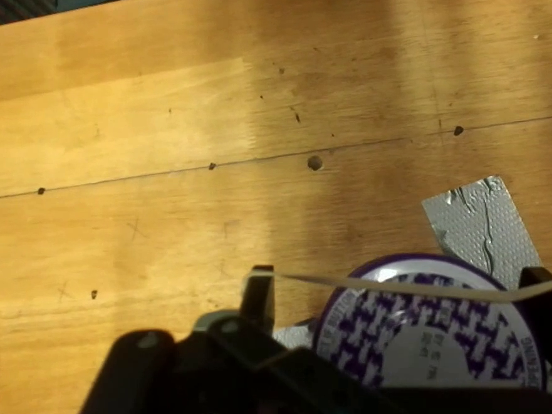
depth at point 365,381: 13 centimeters
camera-to-point 483,260 distance: 26 centimeters
distance camera to point 148,126: 33 centimeters
Euclidean point 483,260–point 391,11: 18 centimeters
lens-to-point 55,233 distance: 33 centimeters
point 55,233–point 484,103 distance: 30 centimeters
point 391,11 distance from lens: 31 centimeters
point 117,45 vs point 484,103 farther: point 117,45
